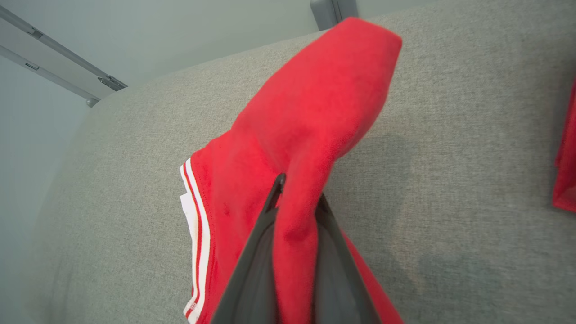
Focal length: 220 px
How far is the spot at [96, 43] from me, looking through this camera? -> It's about 75.0 cm away.
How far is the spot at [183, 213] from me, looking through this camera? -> It's about 24.2 cm away.
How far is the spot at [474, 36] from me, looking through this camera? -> It's about 18.4 cm away.
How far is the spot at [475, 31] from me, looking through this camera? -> It's about 18.6 cm away.
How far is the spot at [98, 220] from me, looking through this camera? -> It's about 31.7 cm away.
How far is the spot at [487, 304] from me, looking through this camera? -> It's about 12.2 cm away.
